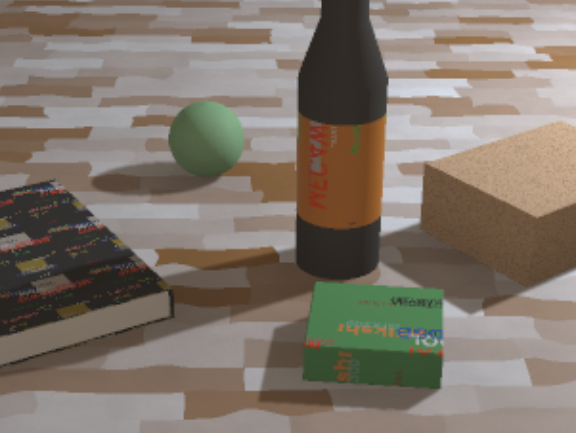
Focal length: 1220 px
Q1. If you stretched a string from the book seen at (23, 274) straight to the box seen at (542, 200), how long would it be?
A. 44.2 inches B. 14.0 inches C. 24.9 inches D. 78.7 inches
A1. B.

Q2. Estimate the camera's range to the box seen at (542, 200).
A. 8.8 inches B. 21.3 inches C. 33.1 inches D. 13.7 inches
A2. C.

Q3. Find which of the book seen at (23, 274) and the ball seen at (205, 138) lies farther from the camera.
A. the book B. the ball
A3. B.

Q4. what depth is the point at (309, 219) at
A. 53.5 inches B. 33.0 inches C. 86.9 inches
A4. B.

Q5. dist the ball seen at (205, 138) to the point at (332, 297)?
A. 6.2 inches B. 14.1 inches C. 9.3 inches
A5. C.

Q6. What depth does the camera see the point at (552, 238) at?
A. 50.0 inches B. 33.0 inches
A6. B.

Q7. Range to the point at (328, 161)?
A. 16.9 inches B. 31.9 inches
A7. B.

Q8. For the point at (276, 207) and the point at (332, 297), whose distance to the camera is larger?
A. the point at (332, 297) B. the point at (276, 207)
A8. B.

